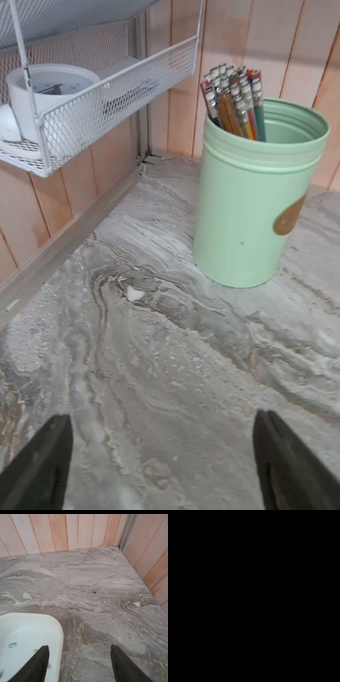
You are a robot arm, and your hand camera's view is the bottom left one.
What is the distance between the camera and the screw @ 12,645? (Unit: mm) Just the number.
235
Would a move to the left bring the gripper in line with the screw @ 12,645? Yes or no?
Yes
